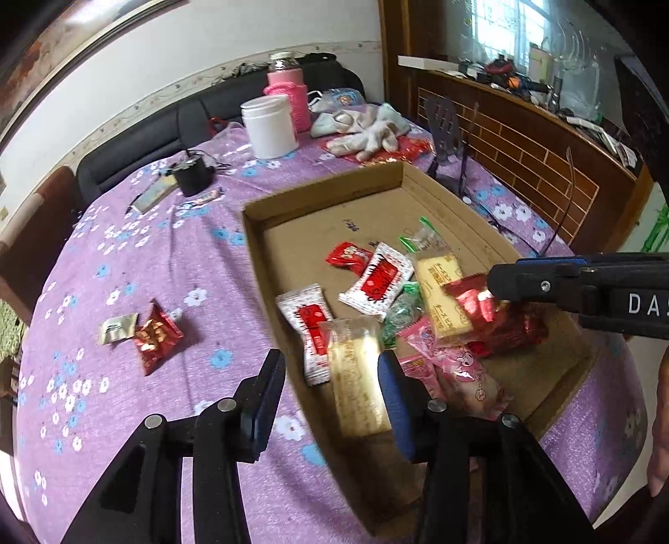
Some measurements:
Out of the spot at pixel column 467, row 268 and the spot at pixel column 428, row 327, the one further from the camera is the spot at pixel column 467, row 268.
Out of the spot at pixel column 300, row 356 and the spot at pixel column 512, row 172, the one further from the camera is the spot at pixel column 512, row 172.
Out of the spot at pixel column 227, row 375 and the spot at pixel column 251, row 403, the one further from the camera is the spot at pixel column 227, row 375.
